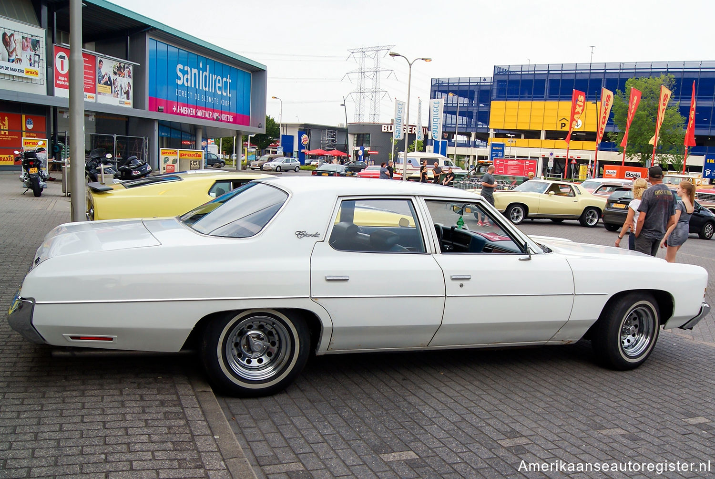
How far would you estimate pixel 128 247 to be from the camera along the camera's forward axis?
3809 mm

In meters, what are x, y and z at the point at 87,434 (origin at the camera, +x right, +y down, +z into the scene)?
(-1.48, 1.07, 3.19)

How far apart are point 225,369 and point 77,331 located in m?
0.94

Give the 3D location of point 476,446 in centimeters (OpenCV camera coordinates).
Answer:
(72, 126, 352)

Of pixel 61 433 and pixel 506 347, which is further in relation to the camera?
pixel 506 347

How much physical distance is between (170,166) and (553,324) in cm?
2659

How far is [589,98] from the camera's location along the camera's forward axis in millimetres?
74438

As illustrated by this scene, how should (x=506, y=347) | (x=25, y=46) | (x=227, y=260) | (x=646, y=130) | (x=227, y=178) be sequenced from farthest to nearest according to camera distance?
(x=646, y=130) > (x=25, y=46) > (x=227, y=178) > (x=506, y=347) > (x=227, y=260)

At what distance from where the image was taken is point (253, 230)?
13.4 feet

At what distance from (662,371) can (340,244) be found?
326 centimetres

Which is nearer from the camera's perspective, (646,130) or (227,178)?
(227,178)

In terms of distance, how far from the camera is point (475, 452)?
345 cm

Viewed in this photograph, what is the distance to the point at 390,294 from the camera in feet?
13.6

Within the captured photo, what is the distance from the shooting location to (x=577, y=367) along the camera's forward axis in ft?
16.9

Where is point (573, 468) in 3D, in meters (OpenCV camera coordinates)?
(1.25, 1.32, 3.36)

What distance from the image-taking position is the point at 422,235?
4.45 m

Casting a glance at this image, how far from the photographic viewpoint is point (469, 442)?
357cm

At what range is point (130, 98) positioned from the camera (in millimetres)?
34594

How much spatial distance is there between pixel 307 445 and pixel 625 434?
2112 millimetres

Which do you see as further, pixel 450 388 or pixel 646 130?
pixel 646 130

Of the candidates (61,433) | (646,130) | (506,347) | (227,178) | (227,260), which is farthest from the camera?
(646,130)

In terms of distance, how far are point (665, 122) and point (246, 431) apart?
55575mm

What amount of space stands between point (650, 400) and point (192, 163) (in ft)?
92.5
